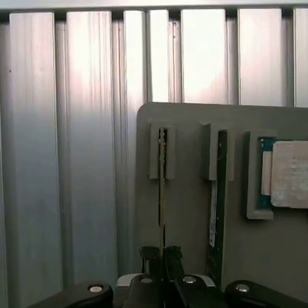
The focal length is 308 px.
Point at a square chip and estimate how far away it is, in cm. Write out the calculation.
Position in the image: (300, 173)
Edges: (302, 140), (302, 208)
Span in the image = 208 - 140 = 68 px
Physical span ≈ 4.4 cm
Depth = focal length · physical span / span in the image = 308 · 4.4 / 68 = 19.9 cm
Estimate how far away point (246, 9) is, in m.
0.213
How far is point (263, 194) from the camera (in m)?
0.197
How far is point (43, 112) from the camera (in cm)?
21.4
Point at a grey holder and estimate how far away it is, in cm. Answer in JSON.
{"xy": [287, 263], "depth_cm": 21.0}
